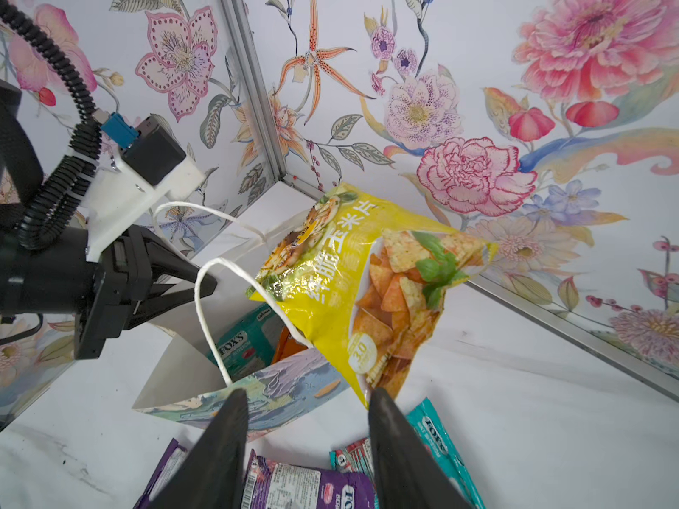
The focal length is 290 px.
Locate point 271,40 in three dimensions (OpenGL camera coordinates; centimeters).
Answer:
(-12.4, 36.2, -48.7)

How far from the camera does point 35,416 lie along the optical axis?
436 mm

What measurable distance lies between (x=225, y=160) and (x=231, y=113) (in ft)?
0.321

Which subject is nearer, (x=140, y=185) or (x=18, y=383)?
(x=140, y=185)

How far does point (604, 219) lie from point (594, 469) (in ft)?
0.924

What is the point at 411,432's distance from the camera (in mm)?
77

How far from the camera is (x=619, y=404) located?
428 mm

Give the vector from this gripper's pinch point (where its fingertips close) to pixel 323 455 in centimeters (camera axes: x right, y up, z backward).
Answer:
(-1.3, -21.3, -30.9)

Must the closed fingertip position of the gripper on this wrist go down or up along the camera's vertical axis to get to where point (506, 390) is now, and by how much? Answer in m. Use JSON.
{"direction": "down", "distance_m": 0.131}

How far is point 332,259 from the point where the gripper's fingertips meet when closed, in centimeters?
8.2

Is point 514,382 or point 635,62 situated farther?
point 514,382

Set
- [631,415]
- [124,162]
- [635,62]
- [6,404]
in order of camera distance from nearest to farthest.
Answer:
[124,162]
[635,62]
[631,415]
[6,404]

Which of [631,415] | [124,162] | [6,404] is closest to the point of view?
[124,162]

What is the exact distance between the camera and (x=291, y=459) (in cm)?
40.2

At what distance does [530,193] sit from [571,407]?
272 millimetres

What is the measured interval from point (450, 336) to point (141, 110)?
2.034ft

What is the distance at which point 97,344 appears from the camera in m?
0.177

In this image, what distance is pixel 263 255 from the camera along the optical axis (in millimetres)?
282

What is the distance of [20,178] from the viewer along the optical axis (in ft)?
0.421

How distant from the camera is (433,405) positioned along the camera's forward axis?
1.411 ft

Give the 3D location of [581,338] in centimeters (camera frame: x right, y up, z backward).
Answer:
(36.1, -11.7, -48.7)

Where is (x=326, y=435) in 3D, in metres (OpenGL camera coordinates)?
(-0.022, -0.240, -0.416)

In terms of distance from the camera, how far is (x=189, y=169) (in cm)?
18.8

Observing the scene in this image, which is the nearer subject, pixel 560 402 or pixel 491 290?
pixel 560 402

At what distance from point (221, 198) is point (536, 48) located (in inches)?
23.88

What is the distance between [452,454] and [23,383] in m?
0.734

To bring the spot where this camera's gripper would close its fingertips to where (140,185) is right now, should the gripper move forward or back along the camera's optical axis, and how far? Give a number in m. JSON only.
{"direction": "forward", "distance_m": 0.077}
